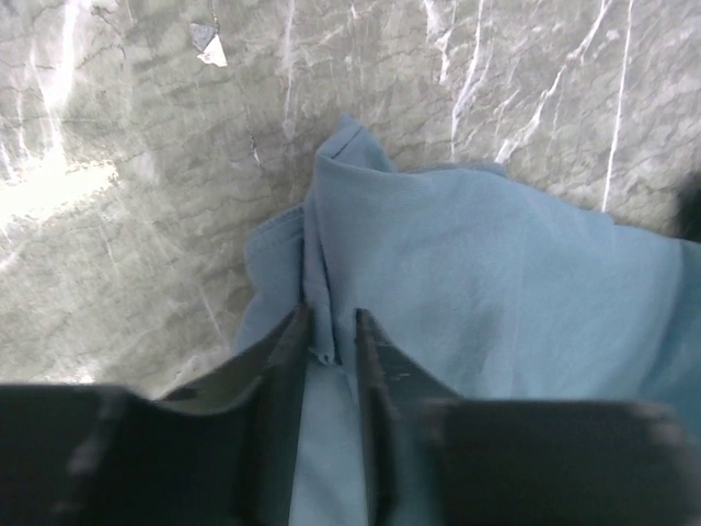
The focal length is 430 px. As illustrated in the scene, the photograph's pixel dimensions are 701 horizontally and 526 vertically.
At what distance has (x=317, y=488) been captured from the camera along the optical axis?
18.1cm

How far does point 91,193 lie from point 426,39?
144mm

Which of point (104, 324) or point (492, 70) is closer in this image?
point (104, 324)

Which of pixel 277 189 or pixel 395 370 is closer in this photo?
pixel 395 370

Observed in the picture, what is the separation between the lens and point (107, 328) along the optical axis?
0.497 ft

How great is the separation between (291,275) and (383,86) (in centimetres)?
8.7

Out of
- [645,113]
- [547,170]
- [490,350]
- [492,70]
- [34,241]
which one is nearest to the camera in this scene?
[34,241]

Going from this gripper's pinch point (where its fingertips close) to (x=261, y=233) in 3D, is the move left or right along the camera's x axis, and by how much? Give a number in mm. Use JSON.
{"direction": "left", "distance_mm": 27}

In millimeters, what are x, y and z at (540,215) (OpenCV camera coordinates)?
(84, -22, 186)

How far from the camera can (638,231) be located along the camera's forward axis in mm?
231

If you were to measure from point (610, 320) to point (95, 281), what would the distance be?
23.8 cm

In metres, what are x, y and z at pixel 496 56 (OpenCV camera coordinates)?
(0.068, -0.096, 0.195)

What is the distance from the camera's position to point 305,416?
0.175 m

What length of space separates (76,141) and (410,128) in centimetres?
12.6

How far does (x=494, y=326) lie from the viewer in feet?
0.571

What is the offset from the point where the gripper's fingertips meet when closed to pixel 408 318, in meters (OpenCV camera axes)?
(0.029, 0.003, 0.017)

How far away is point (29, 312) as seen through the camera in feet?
0.464

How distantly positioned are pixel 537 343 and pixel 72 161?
0.210 meters

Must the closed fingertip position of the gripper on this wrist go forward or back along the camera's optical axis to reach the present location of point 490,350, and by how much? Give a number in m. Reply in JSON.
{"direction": "forward", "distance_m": 0.025}

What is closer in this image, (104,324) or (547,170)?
(104,324)

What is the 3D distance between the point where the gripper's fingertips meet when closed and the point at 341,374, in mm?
36

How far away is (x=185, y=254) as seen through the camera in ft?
0.517

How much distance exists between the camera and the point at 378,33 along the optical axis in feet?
0.564

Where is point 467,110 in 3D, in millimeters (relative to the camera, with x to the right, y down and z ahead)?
(54, -71, 194)

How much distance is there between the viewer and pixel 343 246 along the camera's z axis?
0.153 metres

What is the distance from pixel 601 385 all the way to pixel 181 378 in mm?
215

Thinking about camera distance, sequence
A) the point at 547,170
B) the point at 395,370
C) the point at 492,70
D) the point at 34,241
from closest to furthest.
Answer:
1. the point at 395,370
2. the point at 34,241
3. the point at 492,70
4. the point at 547,170
